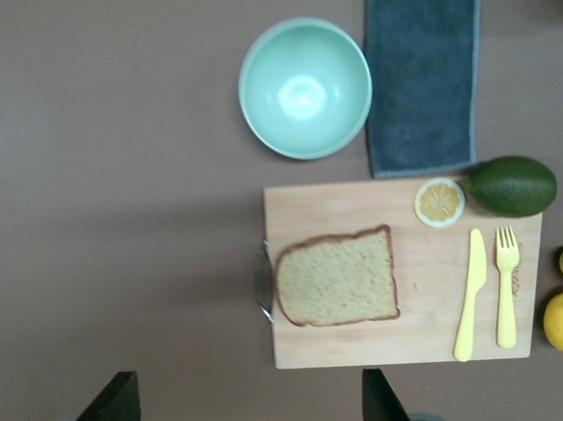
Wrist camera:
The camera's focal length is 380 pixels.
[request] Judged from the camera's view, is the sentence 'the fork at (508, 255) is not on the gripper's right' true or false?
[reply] false
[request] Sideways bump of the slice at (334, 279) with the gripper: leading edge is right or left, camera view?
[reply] right
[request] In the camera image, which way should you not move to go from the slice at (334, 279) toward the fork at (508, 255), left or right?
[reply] left
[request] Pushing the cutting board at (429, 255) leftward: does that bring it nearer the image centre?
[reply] yes
